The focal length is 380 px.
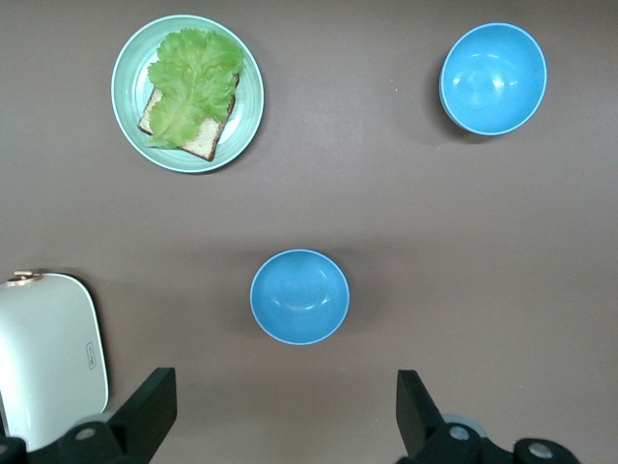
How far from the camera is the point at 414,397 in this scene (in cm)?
12.6

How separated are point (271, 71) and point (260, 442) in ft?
1.852

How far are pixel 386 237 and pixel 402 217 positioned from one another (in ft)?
0.121

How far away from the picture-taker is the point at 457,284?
22.04 inches

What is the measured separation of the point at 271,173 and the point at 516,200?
1.167 ft

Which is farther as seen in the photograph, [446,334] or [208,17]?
[446,334]

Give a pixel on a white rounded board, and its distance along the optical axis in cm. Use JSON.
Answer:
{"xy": [47, 348], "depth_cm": 44.5}

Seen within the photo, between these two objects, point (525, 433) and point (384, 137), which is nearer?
point (384, 137)

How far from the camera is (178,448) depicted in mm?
599

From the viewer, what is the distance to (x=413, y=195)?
0.538m

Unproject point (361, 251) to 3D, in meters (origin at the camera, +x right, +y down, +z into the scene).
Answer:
(0.073, 0.023, 0.550)

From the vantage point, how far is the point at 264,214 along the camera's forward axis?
54.0 cm

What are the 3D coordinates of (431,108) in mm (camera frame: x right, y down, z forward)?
(166, -177, 519)

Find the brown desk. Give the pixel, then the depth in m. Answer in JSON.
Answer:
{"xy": [405, 193], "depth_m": 0.538}

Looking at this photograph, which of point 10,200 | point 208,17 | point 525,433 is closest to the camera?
point 208,17

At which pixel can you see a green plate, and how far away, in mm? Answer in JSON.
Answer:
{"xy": [246, 111], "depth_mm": 509}

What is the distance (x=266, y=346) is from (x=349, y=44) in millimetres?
450

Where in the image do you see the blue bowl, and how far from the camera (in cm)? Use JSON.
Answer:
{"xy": [300, 296], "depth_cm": 55.0}

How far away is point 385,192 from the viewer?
0.537m

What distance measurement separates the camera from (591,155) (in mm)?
531

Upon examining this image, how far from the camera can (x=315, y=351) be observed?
0.574 metres
